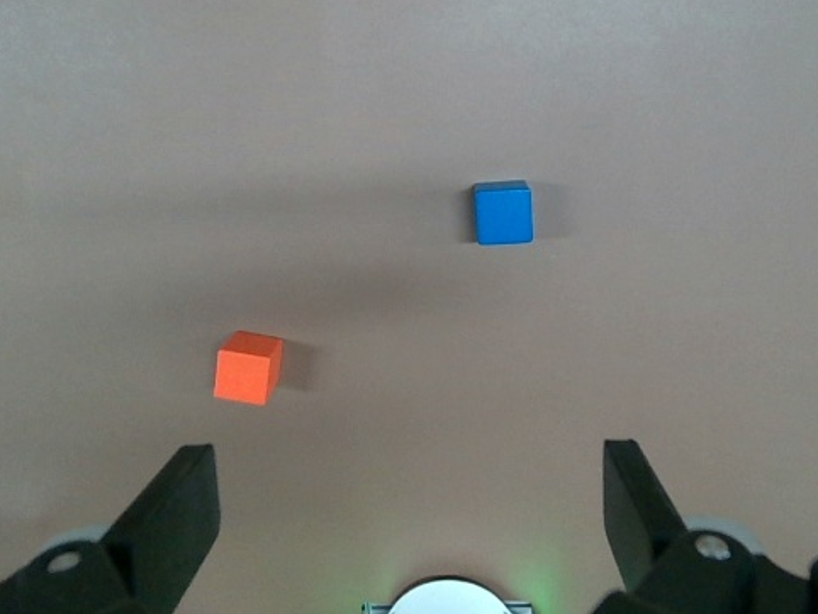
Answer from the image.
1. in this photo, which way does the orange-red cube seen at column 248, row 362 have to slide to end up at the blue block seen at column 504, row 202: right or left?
Right.
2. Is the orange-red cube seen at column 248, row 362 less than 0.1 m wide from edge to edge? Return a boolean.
True
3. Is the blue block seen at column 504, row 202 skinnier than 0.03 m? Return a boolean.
False
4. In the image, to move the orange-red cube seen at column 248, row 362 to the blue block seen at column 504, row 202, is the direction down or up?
Up.
